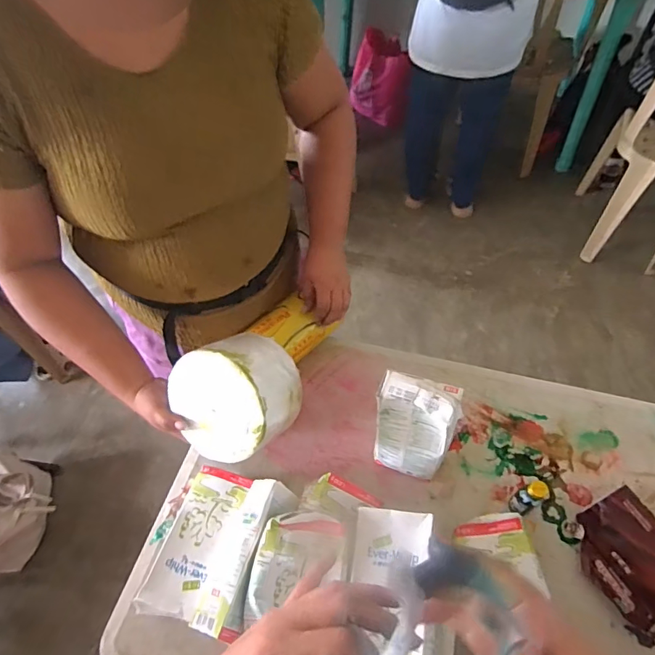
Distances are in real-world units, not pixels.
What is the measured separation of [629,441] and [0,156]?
89.5 centimetres

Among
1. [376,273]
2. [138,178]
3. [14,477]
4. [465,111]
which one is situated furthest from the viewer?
[376,273]

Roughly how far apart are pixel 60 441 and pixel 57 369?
34.2 cm

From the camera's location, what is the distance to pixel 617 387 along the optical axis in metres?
1.473

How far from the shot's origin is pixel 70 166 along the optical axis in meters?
0.525

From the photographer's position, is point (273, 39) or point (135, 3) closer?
point (135, 3)

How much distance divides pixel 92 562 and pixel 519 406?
1267 millimetres

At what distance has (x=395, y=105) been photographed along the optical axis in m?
2.357

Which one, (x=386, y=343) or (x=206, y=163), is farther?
(x=386, y=343)

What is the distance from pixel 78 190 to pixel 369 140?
1.655 m

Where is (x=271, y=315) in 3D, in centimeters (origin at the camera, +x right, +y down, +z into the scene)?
(-8.9, -1.3, 74.8)

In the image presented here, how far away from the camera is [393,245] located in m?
2.050

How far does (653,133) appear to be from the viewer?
166.6cm

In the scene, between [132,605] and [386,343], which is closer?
[132,605]

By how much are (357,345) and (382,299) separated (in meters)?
1.119

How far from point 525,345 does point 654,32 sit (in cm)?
102.4

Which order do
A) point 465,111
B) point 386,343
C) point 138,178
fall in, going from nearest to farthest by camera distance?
point 138,178
point 386,343
point 465,111

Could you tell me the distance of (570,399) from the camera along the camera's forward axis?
0.755 m

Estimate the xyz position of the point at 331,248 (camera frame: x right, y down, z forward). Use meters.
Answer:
(0.006, -0.115, 0.739)

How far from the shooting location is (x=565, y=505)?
0.647m

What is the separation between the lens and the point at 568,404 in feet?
2.431

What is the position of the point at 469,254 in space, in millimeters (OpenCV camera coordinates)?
(567, -274, 1935)

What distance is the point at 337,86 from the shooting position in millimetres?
741
